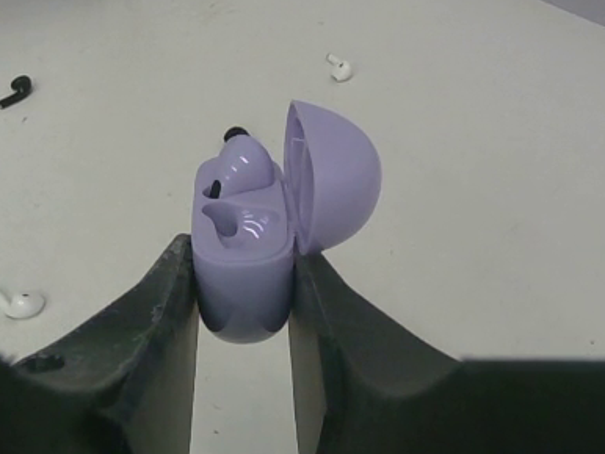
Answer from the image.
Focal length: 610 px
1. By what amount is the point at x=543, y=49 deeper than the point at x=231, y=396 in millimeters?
208 mm
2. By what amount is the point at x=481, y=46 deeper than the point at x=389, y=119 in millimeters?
66 mm
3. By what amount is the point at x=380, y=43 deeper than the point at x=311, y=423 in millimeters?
400 mm
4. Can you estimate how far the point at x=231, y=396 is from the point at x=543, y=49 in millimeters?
386 mm
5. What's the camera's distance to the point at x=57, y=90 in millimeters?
442 mm
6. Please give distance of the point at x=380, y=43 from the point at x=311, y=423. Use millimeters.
445 mm
